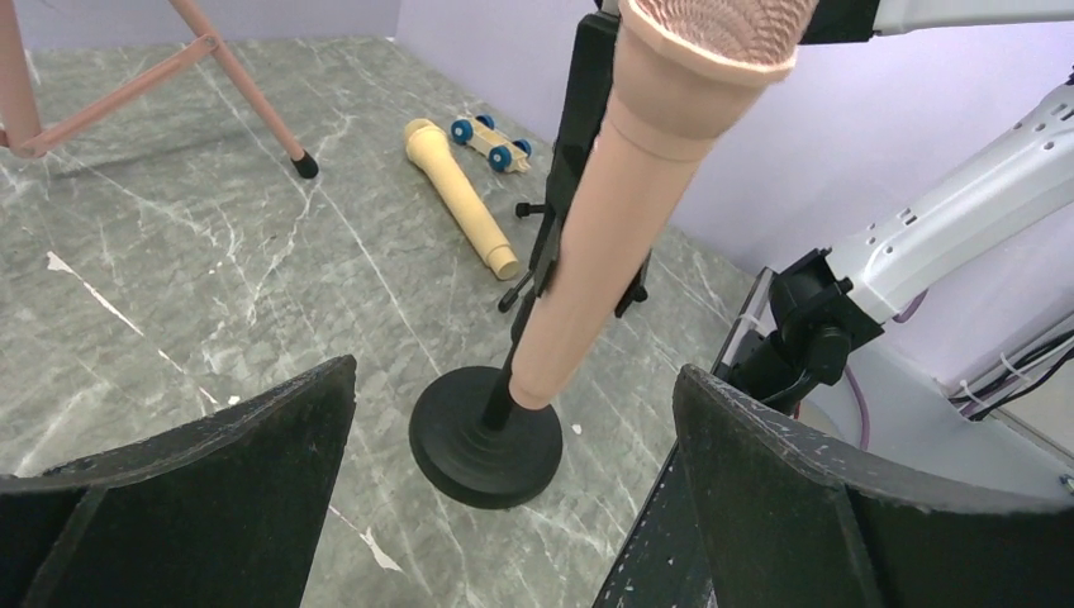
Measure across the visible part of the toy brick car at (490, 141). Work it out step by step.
Actual size ≈ 10.6 cm
Opposite edges: (458, 120), (529, 167)
Apparent size = √((529 − 458)² + (167 − 120)²) = 85 px
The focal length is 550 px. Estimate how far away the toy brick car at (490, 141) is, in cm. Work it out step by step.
Distance = focal length × actual size / apparent size = 550 × 10.6 / 85 = 68.6 cm
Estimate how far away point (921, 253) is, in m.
0.407
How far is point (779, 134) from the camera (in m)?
0.697
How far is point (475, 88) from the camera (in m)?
0.884
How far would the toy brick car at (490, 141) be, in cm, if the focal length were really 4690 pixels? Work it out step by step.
Distance = focal length × actual size / apparent size = 4690 × 10.6 / 85 = 584.9 cm
